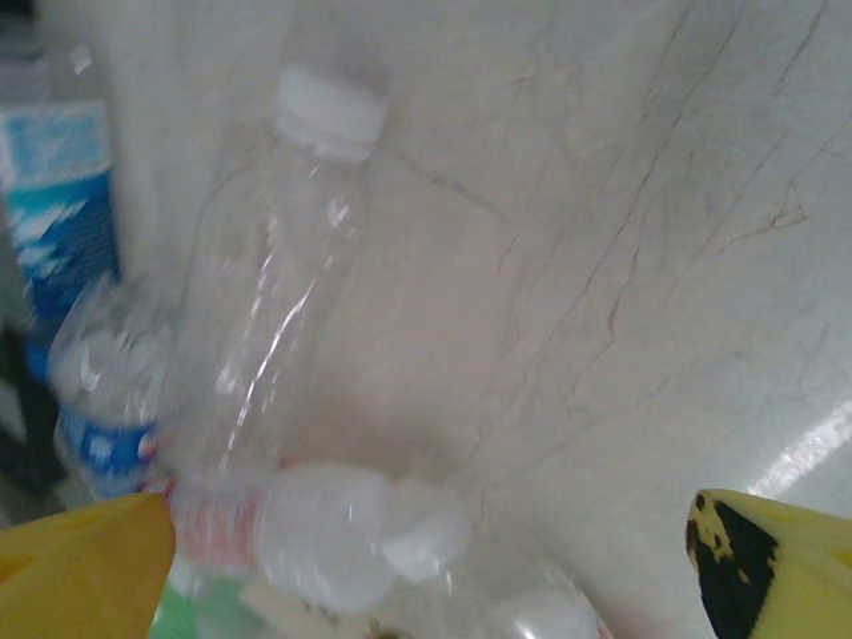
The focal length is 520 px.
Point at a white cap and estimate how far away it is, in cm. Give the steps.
Pixel: (329, 113)
Edges: (277, 97), (378, 135)
Apparent size = √((378 - 277)² + (135 - 97)²) = 108 px
Actual size ≈ 3.0 cm
Distance from the camera = focal length · actual size / apparent size = 520 · 3.0 / 108 = 14.4 cm
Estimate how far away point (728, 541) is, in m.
0.081
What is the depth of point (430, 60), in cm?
15.4
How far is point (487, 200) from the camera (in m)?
0.164
